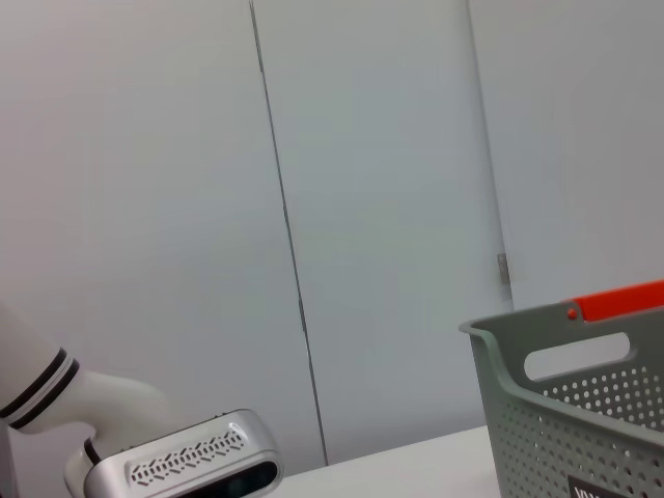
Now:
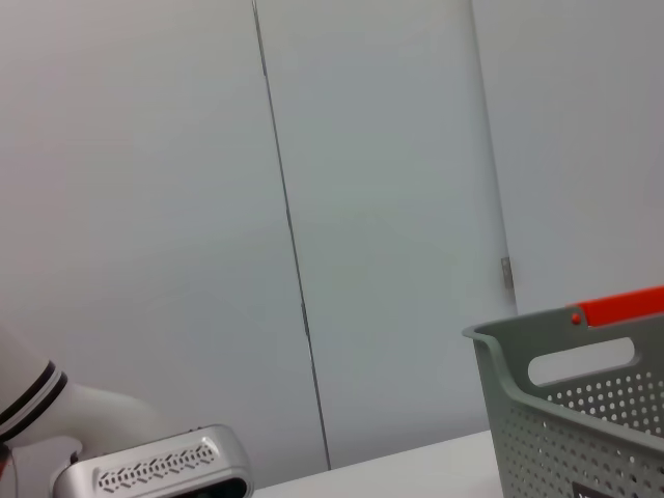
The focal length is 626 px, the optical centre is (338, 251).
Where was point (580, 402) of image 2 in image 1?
[576, 396]
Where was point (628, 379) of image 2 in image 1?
[623, 373]
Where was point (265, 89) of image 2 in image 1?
[261, 86]
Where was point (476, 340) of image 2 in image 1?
[472, 335]
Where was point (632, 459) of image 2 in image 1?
[627, 452]
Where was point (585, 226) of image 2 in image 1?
[581, 222]
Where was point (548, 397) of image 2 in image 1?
[544, 392]
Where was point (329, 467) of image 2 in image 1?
[327, 463]
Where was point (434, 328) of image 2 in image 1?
[431, 324]
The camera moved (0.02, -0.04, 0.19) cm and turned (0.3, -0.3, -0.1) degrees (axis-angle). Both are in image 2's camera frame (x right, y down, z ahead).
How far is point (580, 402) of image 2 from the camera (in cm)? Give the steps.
Same point in image 1: (576, 396)
Lens distortion: small
Corrected for the turn = (576, 396) rotated by (-0.3, 0.3, 0.1) degrees = (580, 400)
Shift in y = 400 - 402 = -2 px, too small to triangulate
Depth by eye ~ 56.6 cm
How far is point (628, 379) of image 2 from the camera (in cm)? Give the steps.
Same point in image 1: (623, 373)
Lens distortion: small
Corrected for the turn = (623, 373) rotated by (-0.3, 0.3, 0.1) degrees = (627, 377)
Shift in y = 377 - 379 = -2 px, too small to triangulate
Depth by eye ~ 57.5 cm
